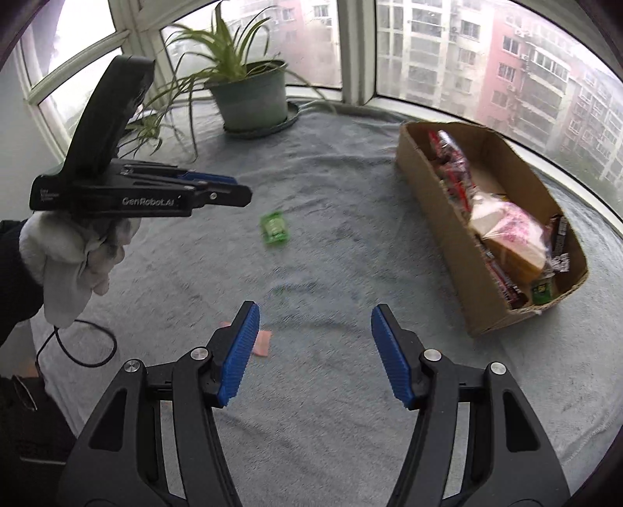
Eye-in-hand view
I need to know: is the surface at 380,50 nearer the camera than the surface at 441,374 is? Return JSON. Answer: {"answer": false}
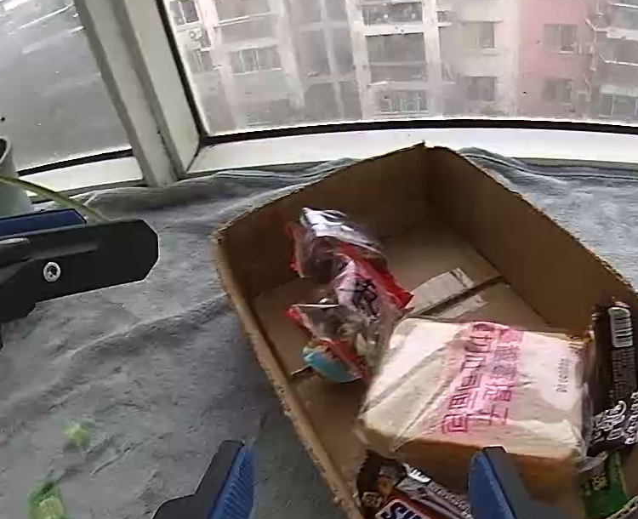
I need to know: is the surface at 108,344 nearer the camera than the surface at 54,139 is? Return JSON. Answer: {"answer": true}
